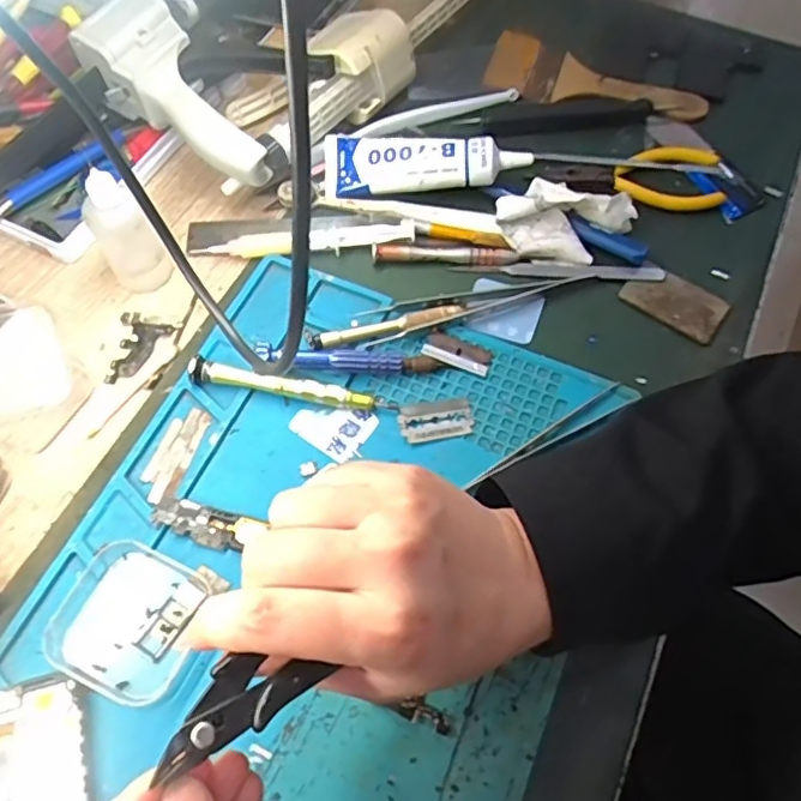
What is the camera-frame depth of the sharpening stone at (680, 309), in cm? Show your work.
Edge pixels: (626, 282), (716, 333)
True span parallel to the image plane ≈ 6.5 cm
Apparent span = sqrt((716 - 626)^2 + (333 - 282)^2) = 103 px
Focal length ≈ 670 px
Depth = focal length * true span / apparent span = 670 * 6.5 / 103 = 42.3 cm
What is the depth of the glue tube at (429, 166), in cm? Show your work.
Edge pixels: (324, 162), (533, 162)
True span parallel to the image plane ≈ 13.9 cm
Apparent span = 533 - 324 = 209 px
Depth = focal length * true span / apparent span = 670 * 13.9 / 209 = 44.6 cm
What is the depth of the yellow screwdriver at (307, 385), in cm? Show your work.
Edge pixels: (189, 364), (398, 410)
True span parallel to the image plane ≈ 12.1 cm
Apparent span = sqrt((398 - 189)^2 + (410 - 364)^2) = 214 px
Depth = focal length * true span / apparent span = 670 * 12.1 / 214 = 37.9 cm
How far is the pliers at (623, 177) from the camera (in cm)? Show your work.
Edge pixels: (535, 159), (721, 159)
True span parallel to the image plane ≈ 12.7 cm
Apparent span = 721 - 535 = 186 px
Depth = focal length * true span / apparent span = 670 * 12.7 / 186 = 45.7 cm
